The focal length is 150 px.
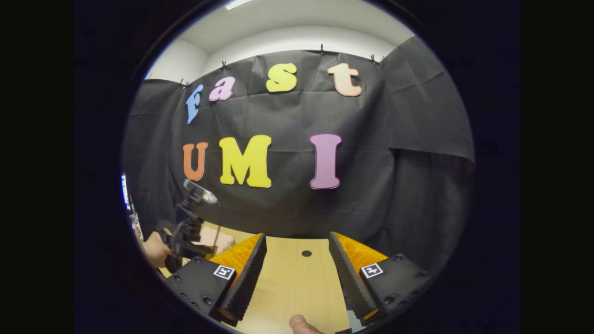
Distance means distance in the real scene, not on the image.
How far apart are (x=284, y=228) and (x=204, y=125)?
96.5 cm

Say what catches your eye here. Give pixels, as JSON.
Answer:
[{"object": "pink suitcase", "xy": [220, 240]}]

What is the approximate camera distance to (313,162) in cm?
79.3

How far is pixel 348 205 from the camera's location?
838mm

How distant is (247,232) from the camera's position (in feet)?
3.037

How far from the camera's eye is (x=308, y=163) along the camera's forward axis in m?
0.796

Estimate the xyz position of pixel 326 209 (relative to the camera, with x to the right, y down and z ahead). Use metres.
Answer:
(0.179, 0.182, 0.845)

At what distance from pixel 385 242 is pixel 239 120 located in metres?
1.342

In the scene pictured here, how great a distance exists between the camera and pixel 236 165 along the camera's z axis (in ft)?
2.757

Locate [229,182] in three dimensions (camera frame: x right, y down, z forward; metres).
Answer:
(-0.391, 0.006, 0.862)

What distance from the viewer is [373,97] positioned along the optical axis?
2.362 feet

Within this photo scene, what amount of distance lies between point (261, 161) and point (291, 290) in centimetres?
74.6

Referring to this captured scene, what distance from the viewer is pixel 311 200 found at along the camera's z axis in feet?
2.750

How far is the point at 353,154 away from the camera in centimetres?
79.2

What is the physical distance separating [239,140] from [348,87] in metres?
0.759
